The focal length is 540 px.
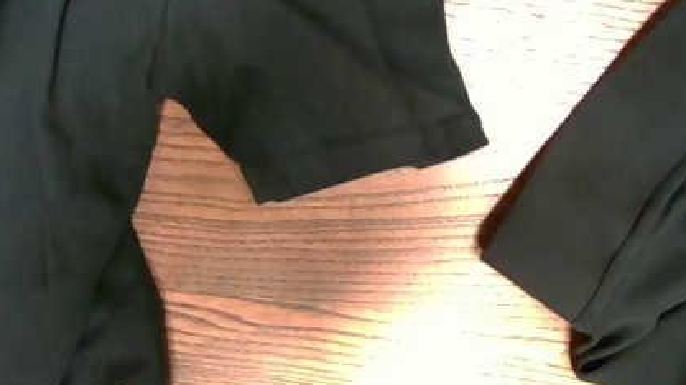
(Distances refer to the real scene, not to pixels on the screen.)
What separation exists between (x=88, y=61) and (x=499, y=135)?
0.188m

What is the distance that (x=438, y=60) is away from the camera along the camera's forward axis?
24.6 cm

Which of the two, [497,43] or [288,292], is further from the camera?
[288,292]

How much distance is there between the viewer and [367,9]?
0.241 meters

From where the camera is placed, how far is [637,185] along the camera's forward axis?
24.2 cm

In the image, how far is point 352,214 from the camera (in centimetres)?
26.9

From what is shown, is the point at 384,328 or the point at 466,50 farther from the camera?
the point at 384,328

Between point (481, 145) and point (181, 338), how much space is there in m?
0.183

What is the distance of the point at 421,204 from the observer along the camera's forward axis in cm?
26.6

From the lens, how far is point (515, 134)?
0.257m

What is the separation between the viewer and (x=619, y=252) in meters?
0.242

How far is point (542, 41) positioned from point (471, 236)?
0.326ft

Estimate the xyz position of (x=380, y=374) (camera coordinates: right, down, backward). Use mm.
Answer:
(21, 99, -283)

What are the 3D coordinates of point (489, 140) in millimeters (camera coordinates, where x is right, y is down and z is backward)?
(72, -25, -258)

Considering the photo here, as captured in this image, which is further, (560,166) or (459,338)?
(459,338)

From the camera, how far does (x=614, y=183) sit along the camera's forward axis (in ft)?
0.804

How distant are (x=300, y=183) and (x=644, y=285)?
17.3 centimetres

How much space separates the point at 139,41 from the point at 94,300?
0.408 feet

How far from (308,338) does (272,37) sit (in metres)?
0.151

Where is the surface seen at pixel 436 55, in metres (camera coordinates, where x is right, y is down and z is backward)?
(0.043, -0.062, -0.245)

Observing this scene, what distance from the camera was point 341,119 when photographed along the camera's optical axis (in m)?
0.249
